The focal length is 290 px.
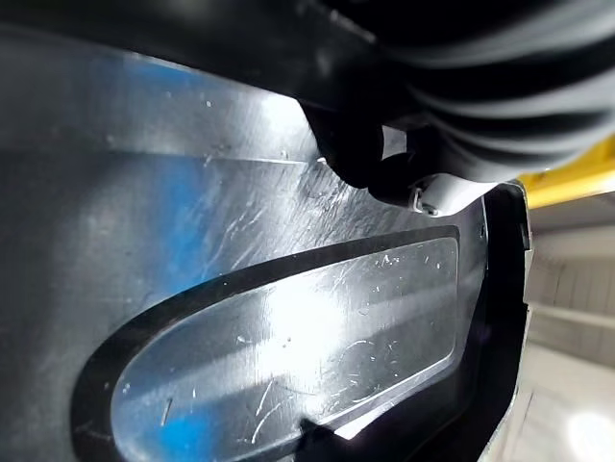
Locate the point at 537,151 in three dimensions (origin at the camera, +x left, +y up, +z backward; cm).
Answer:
(-4.9, 1.9, -6.4)

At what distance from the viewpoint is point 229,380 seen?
0.094 meters

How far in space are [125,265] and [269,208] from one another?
44 millimetres

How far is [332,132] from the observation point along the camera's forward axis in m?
0.107

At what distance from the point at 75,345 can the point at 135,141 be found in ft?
0.168

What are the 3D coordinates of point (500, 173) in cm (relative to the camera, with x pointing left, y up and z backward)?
(-4.8, 1.7, -7.5)

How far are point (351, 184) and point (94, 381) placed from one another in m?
0.098

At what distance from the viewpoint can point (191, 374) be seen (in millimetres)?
87

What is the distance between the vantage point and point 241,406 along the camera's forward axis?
0.098 meters

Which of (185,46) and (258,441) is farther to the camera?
(258,441)

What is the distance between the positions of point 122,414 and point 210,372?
0.079 ft

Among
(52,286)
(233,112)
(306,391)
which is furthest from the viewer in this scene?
(306,391)

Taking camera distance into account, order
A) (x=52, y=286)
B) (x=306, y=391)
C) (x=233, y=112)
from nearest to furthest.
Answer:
1. (x=52, y=286)
2. (x=233, y=112)
3. (x=306, y=391)

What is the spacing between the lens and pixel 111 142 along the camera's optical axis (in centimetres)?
6.8

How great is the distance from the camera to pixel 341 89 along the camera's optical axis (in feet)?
0.276

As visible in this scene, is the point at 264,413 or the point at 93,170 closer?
the point at 93,170

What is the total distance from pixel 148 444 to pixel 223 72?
0.354ft

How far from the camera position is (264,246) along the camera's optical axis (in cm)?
9.8

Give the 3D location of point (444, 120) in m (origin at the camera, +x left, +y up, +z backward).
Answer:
(-0.033, 0.030, -0.074)

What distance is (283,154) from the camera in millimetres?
100

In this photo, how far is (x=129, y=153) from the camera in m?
0.071

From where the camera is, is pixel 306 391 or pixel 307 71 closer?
pixel 307 71

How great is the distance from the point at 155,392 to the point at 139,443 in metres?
0.017
